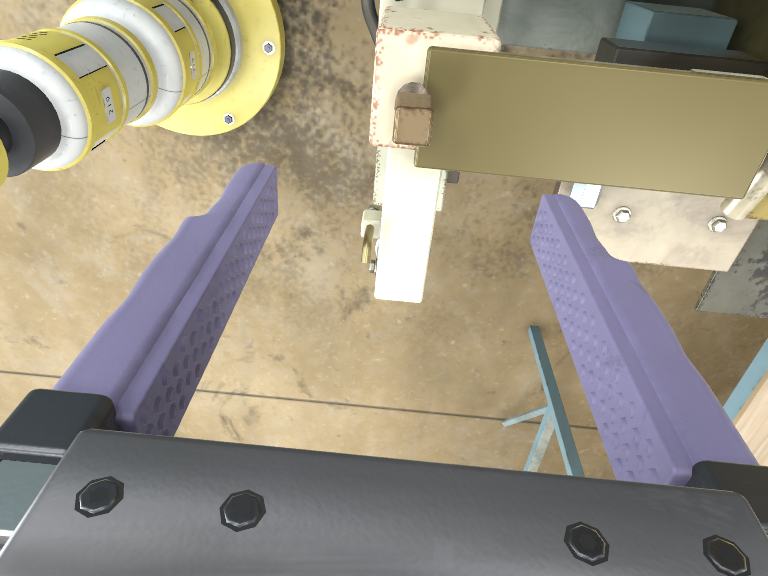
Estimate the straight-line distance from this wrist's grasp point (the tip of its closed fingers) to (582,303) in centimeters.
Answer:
6.6

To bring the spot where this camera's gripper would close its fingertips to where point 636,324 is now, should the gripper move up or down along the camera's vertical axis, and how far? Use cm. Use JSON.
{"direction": "down", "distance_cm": 3.4}

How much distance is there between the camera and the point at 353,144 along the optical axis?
4.147 ft

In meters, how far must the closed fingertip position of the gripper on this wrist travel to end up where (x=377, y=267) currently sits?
0.21

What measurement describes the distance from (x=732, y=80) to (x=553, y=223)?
17.8cm

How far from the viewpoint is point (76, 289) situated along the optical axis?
155.1cm

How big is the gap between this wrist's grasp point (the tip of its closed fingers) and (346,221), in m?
1.23

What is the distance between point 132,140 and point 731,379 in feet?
5.98

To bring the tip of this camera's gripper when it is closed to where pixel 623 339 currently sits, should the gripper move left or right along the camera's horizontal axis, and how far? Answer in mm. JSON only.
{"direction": "right", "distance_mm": 40}

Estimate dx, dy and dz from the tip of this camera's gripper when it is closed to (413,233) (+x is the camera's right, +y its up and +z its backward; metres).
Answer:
(0.012, 0.010, -0.188)

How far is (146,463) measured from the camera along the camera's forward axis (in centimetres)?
6.0

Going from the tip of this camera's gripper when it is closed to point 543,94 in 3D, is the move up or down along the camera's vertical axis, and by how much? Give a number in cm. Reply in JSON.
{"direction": "up", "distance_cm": 6.9}

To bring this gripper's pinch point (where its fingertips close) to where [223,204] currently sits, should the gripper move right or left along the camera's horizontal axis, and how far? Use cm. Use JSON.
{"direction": "left", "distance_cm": 4.8}

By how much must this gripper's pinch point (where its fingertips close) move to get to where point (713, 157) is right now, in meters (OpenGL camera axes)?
(0.163, 0.041, -0.108)

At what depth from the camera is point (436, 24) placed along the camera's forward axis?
0.27m

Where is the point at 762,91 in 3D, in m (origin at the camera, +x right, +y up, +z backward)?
(0.182, 0.094, -0.255)

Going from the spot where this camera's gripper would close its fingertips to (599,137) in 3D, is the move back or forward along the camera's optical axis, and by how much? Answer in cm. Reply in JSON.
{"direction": "forward", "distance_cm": 10.5}

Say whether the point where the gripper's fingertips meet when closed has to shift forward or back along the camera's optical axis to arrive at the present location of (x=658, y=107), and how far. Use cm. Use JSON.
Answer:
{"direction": "forward", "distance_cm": 9.5}

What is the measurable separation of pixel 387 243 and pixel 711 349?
1555 mm

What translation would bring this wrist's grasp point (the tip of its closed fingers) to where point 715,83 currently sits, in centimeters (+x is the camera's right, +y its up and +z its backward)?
(15.1, 7.2, -8.8)
